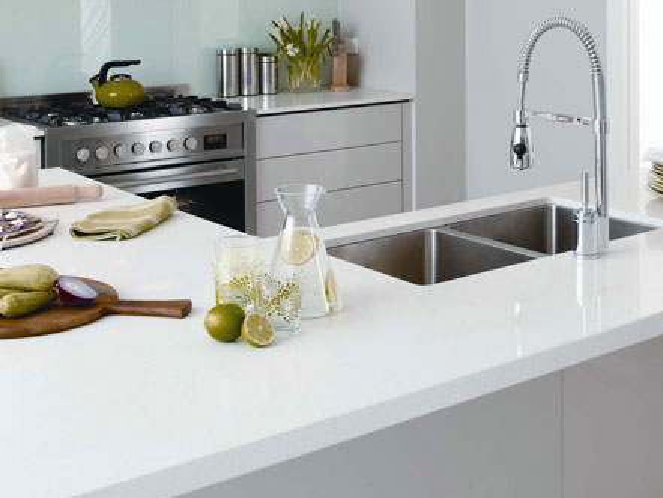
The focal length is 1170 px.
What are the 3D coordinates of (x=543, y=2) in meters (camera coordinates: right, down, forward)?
(0.96, -1.12, 5.21)

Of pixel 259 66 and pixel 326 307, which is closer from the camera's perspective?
pixel 326 307

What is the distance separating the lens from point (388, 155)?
218 inches

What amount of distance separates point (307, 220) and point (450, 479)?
497 mm

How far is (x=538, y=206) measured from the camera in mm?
2910

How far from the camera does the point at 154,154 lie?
4713 millimetres

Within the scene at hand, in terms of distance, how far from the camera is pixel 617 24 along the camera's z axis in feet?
16.1

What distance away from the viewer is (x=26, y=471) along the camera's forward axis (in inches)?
53.8

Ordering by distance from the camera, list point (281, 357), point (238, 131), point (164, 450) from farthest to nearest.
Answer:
point (238, 131), point (281, 357), point (164, 450)

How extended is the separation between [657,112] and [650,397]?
10.8ft

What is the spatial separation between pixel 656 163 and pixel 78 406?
1.85 metres

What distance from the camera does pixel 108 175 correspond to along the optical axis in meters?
4.62

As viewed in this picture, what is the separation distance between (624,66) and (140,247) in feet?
10.1

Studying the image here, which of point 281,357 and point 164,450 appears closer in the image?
point 164,450

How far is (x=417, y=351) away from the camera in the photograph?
1760mm

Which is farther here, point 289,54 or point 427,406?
point 289,54

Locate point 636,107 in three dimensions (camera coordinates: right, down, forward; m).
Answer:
(1.34, -0.62, 5.03)

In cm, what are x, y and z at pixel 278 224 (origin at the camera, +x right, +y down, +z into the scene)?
(-23, -11, 511)

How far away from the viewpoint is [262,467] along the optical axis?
1.44 metres

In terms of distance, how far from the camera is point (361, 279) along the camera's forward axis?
2.21m

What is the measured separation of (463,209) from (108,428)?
1.49 meters

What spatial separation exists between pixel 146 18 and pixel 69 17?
1.22 feet

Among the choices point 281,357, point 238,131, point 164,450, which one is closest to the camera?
point 164,450
